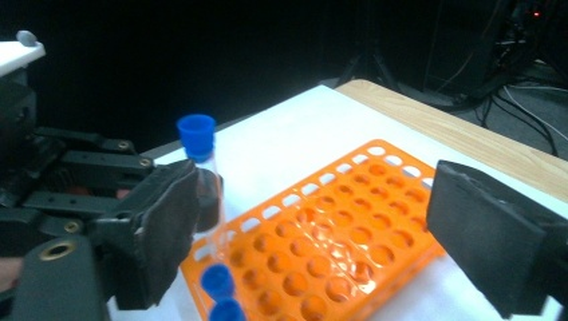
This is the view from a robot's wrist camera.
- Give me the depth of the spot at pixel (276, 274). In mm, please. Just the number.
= 220
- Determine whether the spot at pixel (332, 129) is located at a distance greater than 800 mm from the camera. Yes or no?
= no
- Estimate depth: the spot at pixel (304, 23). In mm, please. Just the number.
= 1251
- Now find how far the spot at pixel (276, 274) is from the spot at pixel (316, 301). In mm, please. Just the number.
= 35
